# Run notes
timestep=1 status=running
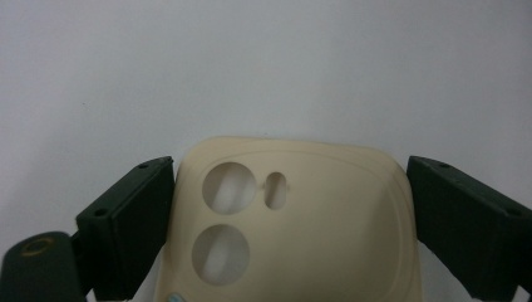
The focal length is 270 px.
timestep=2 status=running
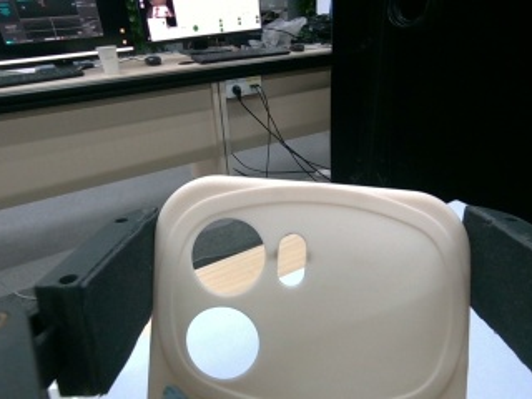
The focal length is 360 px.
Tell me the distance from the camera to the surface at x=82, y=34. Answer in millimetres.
1575 mm
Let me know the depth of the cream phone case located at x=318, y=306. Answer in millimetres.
87 mm
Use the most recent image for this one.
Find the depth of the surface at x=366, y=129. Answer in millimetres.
1408 mm
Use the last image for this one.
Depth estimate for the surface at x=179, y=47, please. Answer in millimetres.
1761 mm
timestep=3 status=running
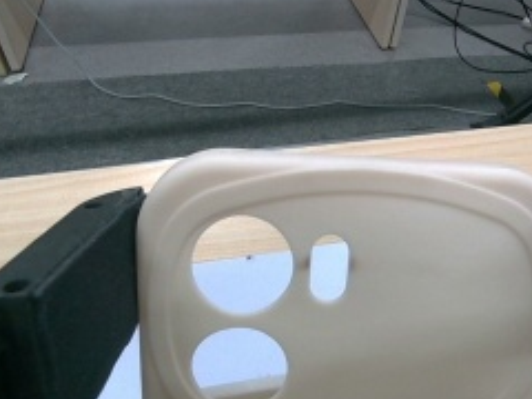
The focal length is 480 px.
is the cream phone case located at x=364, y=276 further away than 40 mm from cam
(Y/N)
Y
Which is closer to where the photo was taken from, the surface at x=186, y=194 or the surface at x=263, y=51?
The surface at x=186, y=194
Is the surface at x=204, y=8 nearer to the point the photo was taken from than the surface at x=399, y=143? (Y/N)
N
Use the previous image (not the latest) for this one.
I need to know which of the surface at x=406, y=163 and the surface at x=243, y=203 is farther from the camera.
The surface at x=406, y=163
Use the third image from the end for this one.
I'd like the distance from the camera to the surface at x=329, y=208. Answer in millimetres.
79 mm
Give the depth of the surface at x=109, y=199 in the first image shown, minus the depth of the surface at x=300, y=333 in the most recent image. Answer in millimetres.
-27 mm
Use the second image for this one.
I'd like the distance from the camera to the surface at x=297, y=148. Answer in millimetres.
2434 mm
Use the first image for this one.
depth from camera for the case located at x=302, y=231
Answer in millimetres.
78 mm
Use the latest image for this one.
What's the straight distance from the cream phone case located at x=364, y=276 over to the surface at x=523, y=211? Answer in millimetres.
31 mm
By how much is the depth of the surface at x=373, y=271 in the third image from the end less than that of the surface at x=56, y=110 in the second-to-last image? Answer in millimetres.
1278 mm
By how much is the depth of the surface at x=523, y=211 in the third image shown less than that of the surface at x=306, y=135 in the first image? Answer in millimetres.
24 mm
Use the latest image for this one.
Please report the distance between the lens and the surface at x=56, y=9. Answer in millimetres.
1754 mm
